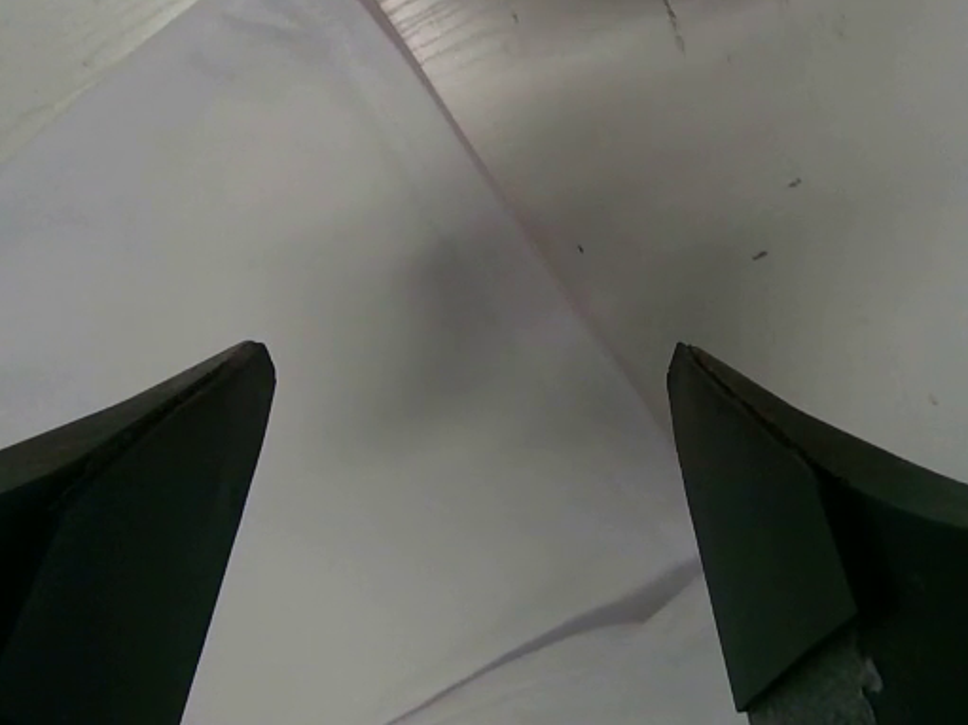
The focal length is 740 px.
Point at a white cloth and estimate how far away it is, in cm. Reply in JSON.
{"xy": [468, 487], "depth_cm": 23.6}
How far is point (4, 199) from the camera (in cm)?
20.9
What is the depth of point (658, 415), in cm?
22.7
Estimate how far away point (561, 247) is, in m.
0.211
